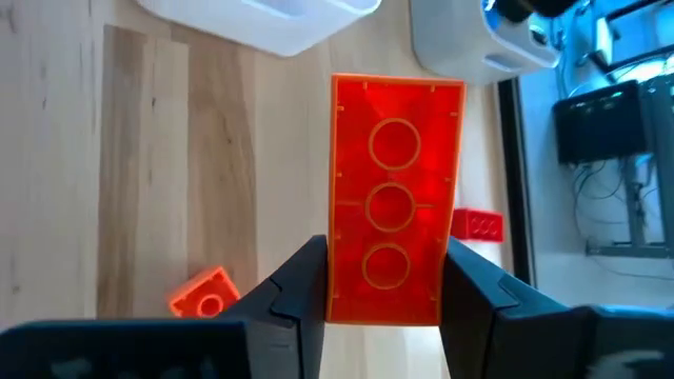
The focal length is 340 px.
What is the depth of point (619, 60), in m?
2.80
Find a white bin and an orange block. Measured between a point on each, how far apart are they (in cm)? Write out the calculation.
White bin: at (281, 26), depth ≈ 20.9 cm
Orange block: at (396, 114), depth ≈ 8.1 cm
Difference across the image ≈ 9.7 cm
Depth difference = 20.9 − 8.1 = 12.8 cm
Straight-line distance = √(difference across the image² + depth difference²) = √(9.7² + 12.8²) = 16.1 cm
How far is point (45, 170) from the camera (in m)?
0.16
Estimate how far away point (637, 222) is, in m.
2.34
